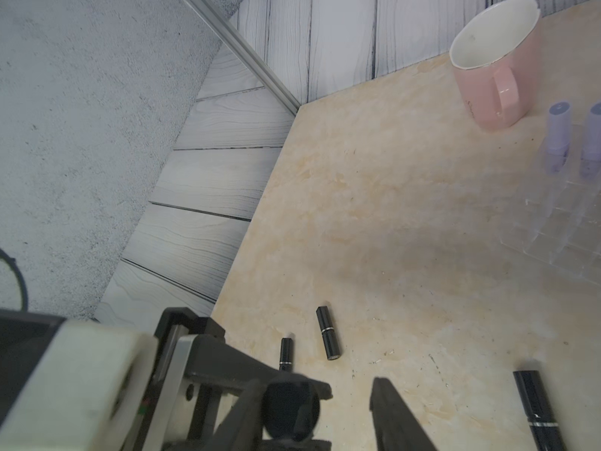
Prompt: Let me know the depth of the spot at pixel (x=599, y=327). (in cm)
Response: 20.0 centimetres from the camera.

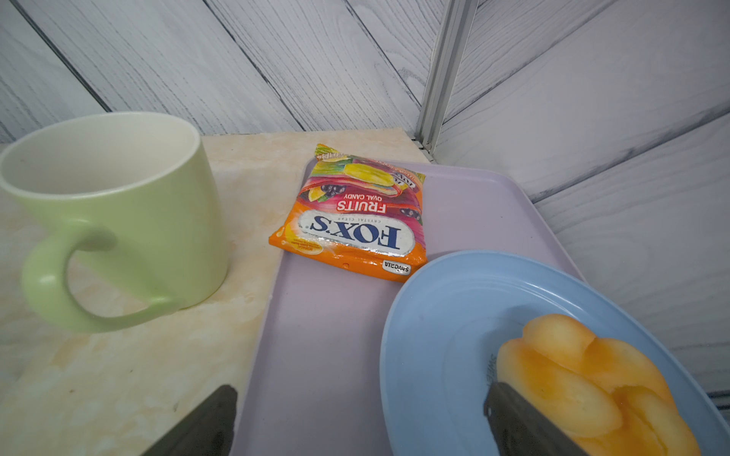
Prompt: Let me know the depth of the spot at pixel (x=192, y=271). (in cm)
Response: 16.2 centimetres from the camera.

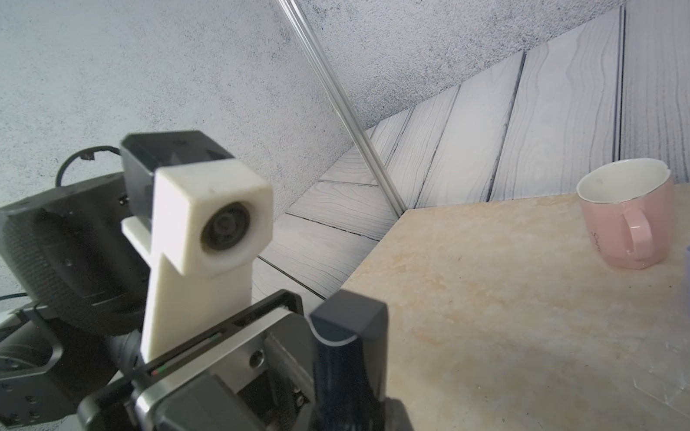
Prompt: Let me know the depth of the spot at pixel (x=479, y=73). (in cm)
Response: 57.4 centimetres from the camera.

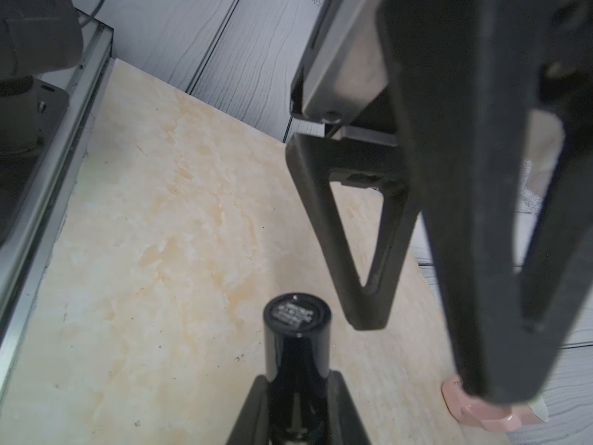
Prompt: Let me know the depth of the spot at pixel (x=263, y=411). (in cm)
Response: 6.3 centimetres from the camera.

